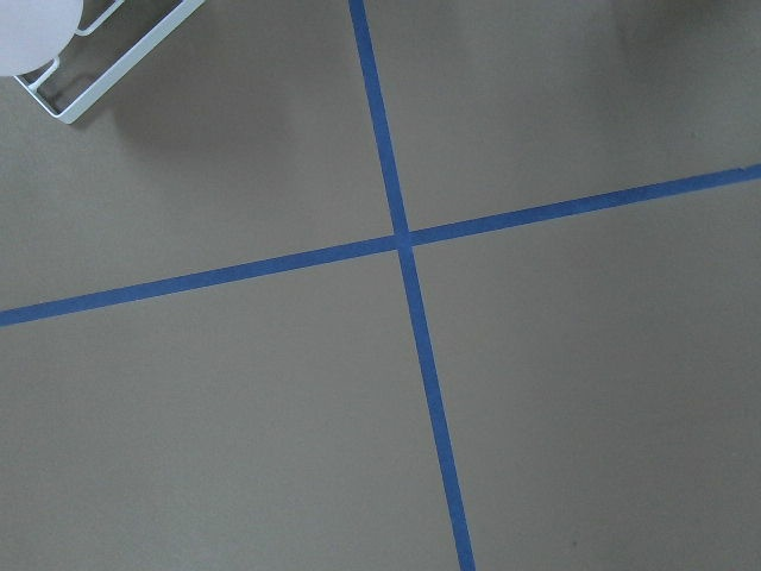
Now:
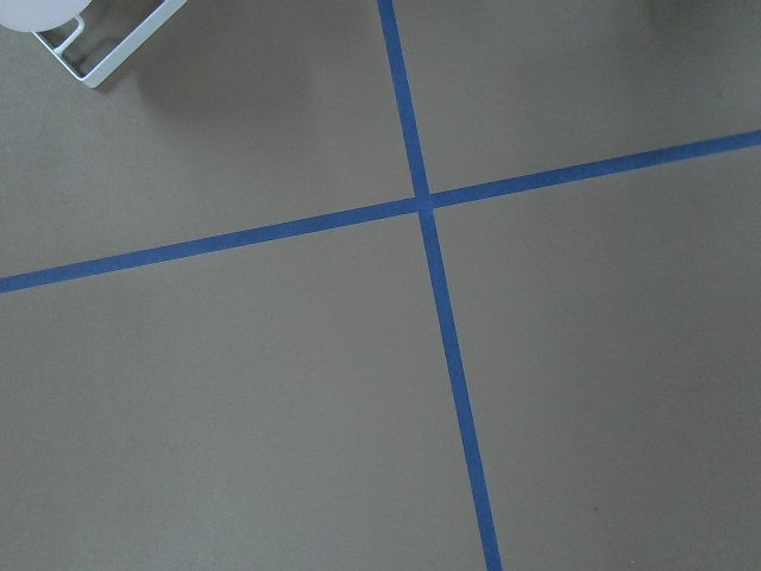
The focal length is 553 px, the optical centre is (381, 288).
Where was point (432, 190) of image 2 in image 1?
[411, 228]
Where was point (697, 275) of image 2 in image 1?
[671, 312]
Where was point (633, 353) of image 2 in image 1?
[609, 389]
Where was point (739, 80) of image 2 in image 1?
[710, 120]
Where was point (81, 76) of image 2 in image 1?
[56, 112]
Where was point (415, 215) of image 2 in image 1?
[394, 253]
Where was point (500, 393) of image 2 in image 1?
[479, 429]
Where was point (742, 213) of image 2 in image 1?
[714, 251]
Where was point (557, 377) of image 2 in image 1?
[535, 413]
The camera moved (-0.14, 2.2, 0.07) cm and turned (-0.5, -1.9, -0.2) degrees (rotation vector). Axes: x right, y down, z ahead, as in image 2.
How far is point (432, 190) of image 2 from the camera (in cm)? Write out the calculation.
Same point in image 1: (411, 228)
Lens distortion: small
With the camera's turn undone = (411, 228) rotated by (0.5, 1.9, 0.2) degrees = (430, 223)
Shift in y = 223 - 190 = 33 px
Pixels from centre = 223 - 288 = -65 px
Depth = (focal length * move down - pixels from centre * move ahead) / shift = (553 * 2.2 - (-65) * 0.07) / 33 = (1216.6 - (-4.55)) / 33 = 1221.15 / 33 = 37.0 cm
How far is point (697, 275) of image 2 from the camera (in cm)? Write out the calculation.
Same point in image 1: (671, 312)
Lens distortion: small
With the camera's turn undone = (671, 312) rotated by (0.5, 1.9, 0.2) degrees = (695, 309)
Shift in y = 309 - 275 = 34 px
Pixels from centre = 309 - 288 = 21 px
Depth = (focal length * move down - pixels from centre * move ahead) / shift = (553 * 2.2 - 21 * 0.07) / 34 = (1216.6 - 1.47) / 34 = 1215.13 / 34 = 35.7 cm
